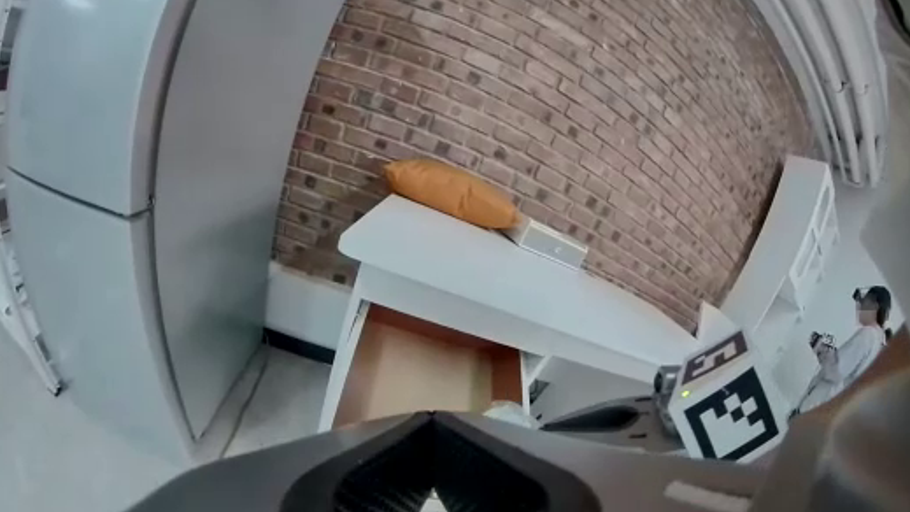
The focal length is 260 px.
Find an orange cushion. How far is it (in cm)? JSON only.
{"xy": [435, 184], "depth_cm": 64.9}
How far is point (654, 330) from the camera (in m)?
0.602
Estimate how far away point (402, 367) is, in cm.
46.9
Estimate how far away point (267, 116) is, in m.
0.479
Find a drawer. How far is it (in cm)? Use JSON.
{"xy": [409, 365], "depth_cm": 47.6}
